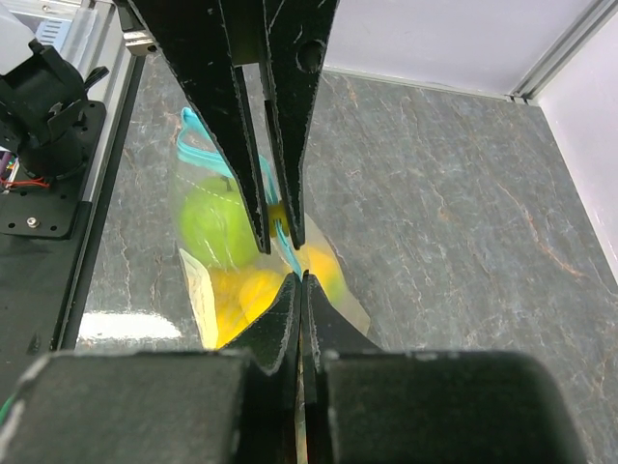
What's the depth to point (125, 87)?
0.526 meters
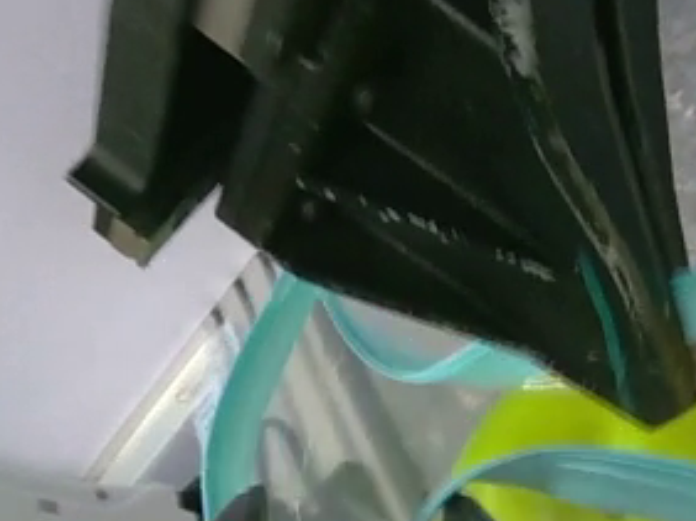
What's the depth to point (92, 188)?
0.145 meters
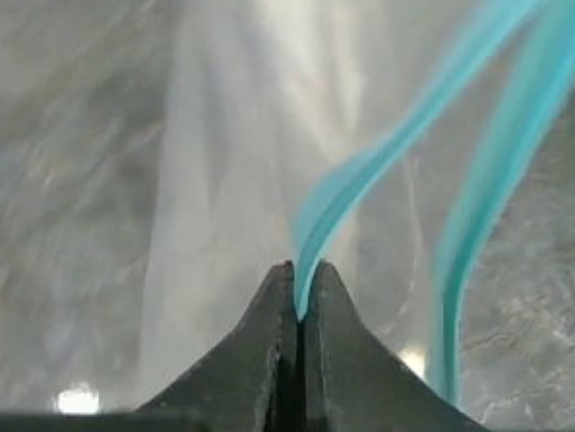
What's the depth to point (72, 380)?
0.367 meters
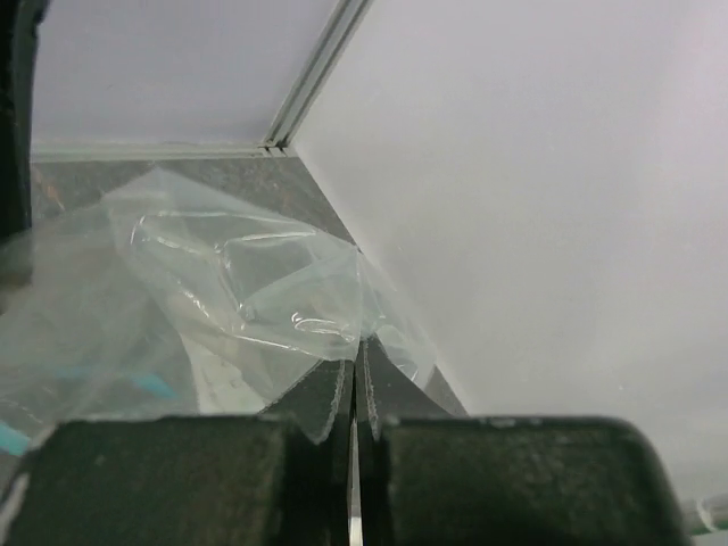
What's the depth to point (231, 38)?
0.581 meters
